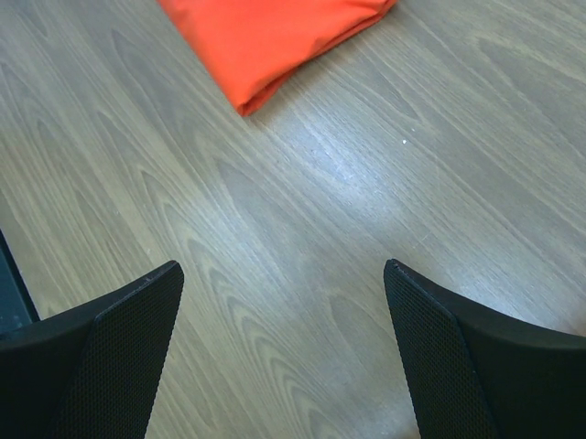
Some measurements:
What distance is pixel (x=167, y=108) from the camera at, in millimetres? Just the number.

354

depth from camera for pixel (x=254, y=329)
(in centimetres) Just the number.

29.0

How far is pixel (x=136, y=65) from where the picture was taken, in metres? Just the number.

0.377

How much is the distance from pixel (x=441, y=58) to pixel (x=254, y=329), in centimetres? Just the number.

25.9

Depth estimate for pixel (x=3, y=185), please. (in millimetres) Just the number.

418

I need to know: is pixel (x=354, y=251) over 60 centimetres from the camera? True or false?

false

